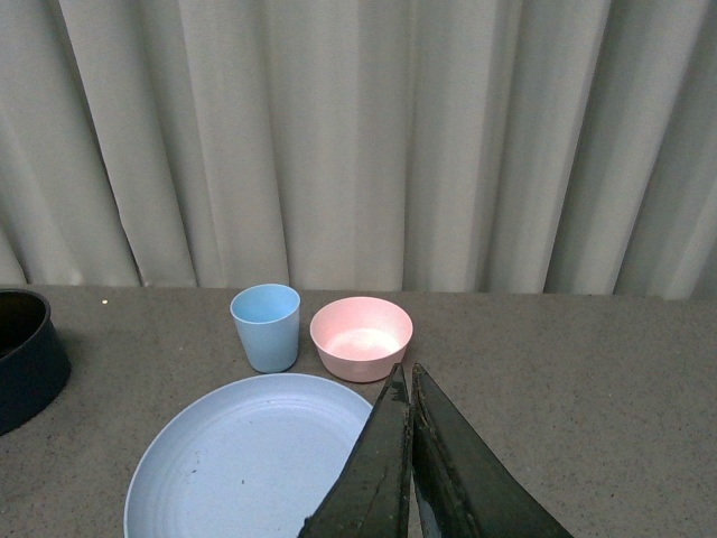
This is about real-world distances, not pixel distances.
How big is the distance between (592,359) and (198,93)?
56.5 cm

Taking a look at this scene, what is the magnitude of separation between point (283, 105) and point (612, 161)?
430 mm

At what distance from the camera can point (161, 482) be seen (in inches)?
15.16

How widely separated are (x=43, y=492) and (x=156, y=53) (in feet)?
1.586

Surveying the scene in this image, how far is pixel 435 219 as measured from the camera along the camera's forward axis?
63.5 centimetres

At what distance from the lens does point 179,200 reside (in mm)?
631

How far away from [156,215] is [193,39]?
0.781ft

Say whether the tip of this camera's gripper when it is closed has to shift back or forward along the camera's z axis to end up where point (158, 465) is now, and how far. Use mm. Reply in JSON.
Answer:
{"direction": "forward", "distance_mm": 292}

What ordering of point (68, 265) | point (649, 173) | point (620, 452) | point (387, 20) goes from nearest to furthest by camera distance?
point (620, 452) < point (387, 20) < point (649, 173) < point (68, 265)

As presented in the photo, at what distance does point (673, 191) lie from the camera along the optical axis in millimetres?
604

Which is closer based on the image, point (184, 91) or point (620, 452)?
point (620, 452)

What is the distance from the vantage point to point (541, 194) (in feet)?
1.974

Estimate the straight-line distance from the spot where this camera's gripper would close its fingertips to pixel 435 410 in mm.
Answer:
19

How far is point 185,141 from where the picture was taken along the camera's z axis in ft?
1.917

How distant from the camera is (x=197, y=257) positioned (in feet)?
2.220

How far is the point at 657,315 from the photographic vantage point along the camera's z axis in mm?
615

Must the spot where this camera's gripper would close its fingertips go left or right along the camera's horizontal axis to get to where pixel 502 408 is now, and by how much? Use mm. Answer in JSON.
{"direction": "right", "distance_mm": 144}

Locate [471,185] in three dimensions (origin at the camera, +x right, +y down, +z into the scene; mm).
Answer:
(148, -117, 589)

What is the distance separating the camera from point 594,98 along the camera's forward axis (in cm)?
56.5

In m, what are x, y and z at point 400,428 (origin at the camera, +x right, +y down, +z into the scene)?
(0.007, 0.027, 0.078)

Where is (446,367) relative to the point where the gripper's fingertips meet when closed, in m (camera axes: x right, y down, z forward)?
(0.096, 0.088, 0.429)

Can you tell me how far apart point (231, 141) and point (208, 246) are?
0.178 metres

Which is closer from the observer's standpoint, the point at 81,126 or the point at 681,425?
the point at 681,425

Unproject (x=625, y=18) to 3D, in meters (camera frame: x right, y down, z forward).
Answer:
(0.306, -0.294, 0.508)

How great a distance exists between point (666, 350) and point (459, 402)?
0.943 feet

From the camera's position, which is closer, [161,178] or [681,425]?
[681,425]

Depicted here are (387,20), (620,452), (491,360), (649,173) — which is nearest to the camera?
(620,452)
